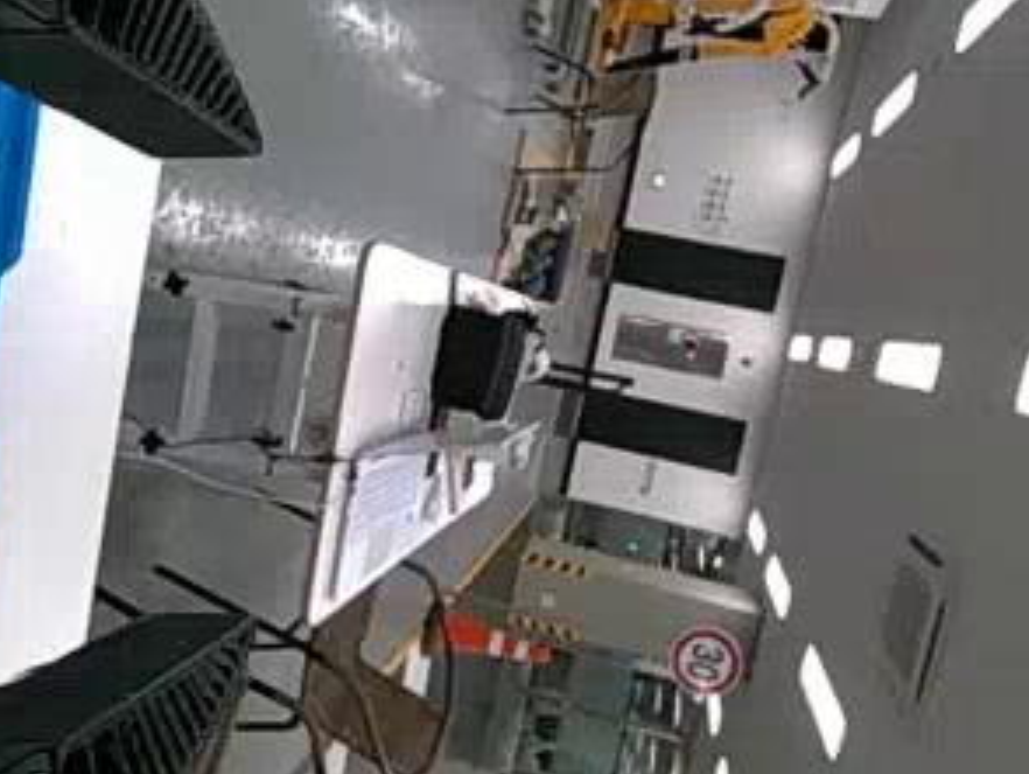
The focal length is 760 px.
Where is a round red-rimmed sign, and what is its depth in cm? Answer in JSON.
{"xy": [705, 649], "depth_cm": 479.5}
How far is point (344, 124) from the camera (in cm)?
243.2
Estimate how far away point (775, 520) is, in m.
8.472
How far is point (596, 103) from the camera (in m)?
4.326
